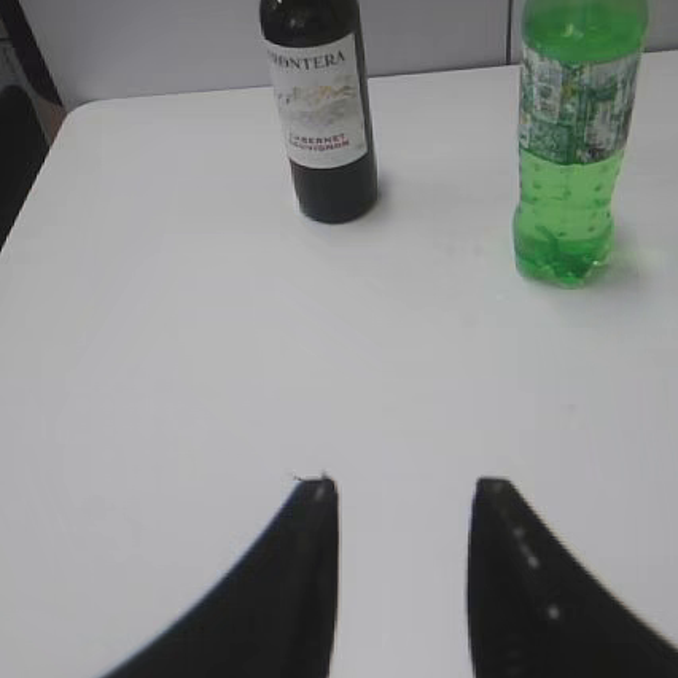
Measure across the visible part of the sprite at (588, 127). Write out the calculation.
Actual size ≈ 5.7 cm
Edges: (520, 124), (629, 130)
Size in the image = sqrt((629 - 520)^2 + (130 - 124)^2) = 109 px
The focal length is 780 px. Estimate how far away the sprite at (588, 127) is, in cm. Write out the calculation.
Depth = focal length * actual size / size in the image = 780 * 5.7 / 109 = 40.8 cm
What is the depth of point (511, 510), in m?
0.106
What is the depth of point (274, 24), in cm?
44.7
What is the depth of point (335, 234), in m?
0.544
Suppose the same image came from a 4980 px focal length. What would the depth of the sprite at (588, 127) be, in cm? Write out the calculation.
Depth = focal length * actual size / size in the image = 4980 * 5.7 / 109 = 260.4 cm
